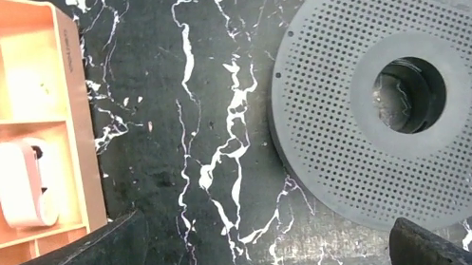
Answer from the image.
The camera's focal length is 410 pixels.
Question: Would a gripper nudging the grey spool straight to the image's vertical midline push it right or left?
Options: right | left
Answer: left

Question: Once the photo is flipped top to bottom, which side of the frame holds the grey spool, left or right?
Options: right | left
Answer: right

